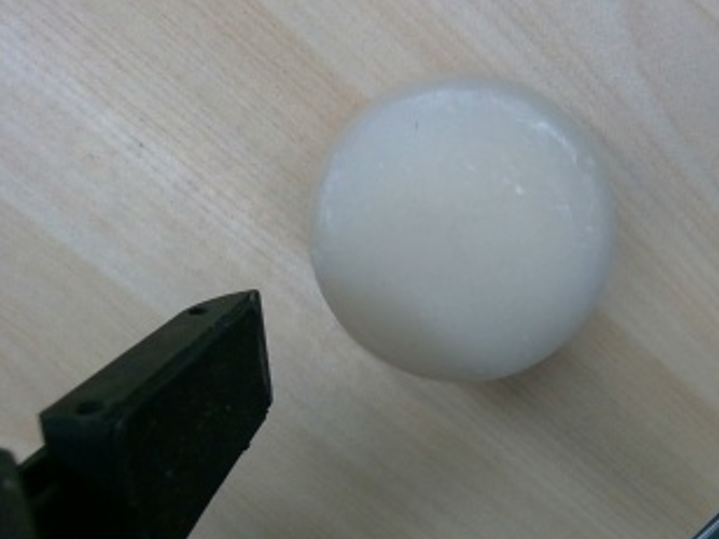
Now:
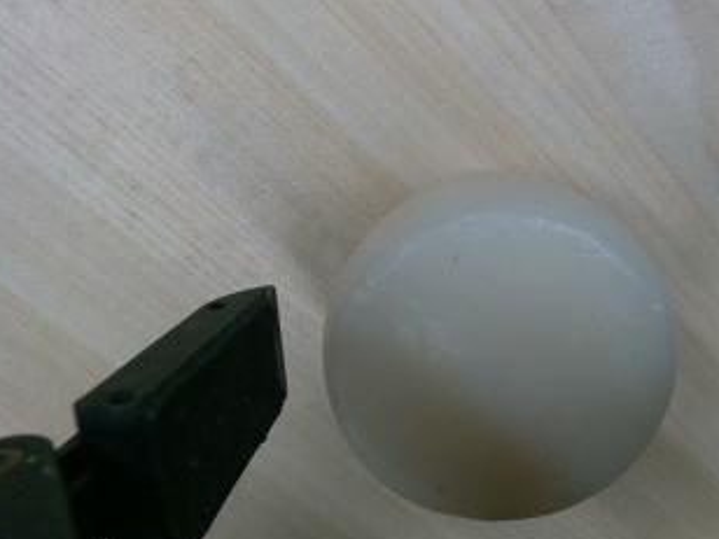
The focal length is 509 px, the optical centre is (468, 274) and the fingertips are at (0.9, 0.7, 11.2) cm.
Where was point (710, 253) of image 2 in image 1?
[652, 163]
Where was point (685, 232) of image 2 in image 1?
[628, 145]
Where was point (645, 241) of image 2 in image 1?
[591, 148]
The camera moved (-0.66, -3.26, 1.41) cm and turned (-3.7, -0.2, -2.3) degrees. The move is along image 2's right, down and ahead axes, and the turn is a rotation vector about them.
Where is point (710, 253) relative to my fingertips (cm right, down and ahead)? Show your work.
In image 1: (652, 163)
Lens distortion: small
With the camera's turn undone = (652, 163) rotated by (3.7, 0.2, 2.3) degrees = (662, 136)
Shift in y = 136 - 253 = -117 px
Pixels from centre = 136 - 274 = -138 px
Depth = (focal length * move down - pixels from centre * move ahead) / shift = (509 * (-3.26) - (-138) * 1.41) / (-117) = (-1659.34 - (-194.58)) / (-117) = -1464.76 / (-117) = 12.5 cm
Right of the camera = (x - centre x) * depth / focal length = (710 - 468) * 12.5 / 509 = 5.9 cm
Down from the camera = (y - centre y) * depth / focal length = (253 - 274) * 12.5 / 509 = -0.5 cm
From the fingertips = (right, down, depth) - fingertips = (5.9, -0.5, 12.5) - (0.9, 0.7, 11.2) = (5.0, -1.2, 1.3) cm
Between the fingers? no
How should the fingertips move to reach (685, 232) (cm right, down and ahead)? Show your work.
In image 1: (628, 145)
Lens distortion: small
With the camera's turn undone = (628, 145) rotated by (3.7, 0.2, 2.3) degrees = (639, 116)
Shift in y = 116 - 232 = -116 px
Pixels from centre = 116 - 274 = -158 px
Depth = (focal length * move down - pixels from centre * move ahead) / shift = (509 * (-3.26) - (-158) * 1.41) / (-116) = (-1659.34 - (-222.78)) / (-116) = -1436.56 / (-116) = 12.4 cm
Right of the camera = (x - centre x) * depth / focal length = (685 - 468) * 12.4 / 509 = 5.3 cm
Down from the camera = (y - centre y) * depth / focal length = (232 - 274) * 12.4 / 509 = -1.0 cm
From the fingertips = (right, down, depth) - fingertips = (5.3, -1.0, 12.4) - (0.9, 0.7, 11.2) = (4.4, -1.7, 1.2) cm
Between the fingers? no
